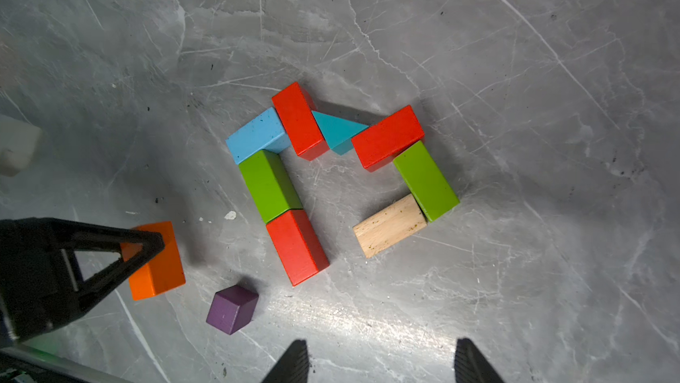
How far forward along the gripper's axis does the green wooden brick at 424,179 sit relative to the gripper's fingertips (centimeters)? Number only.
15.0

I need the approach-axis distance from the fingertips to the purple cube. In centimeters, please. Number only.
12.5

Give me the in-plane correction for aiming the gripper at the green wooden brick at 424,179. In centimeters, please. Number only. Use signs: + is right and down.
[+4.5, -0.2]

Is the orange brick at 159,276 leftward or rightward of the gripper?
left

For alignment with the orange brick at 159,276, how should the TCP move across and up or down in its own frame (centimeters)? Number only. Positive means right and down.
[-19.1, +7.6]

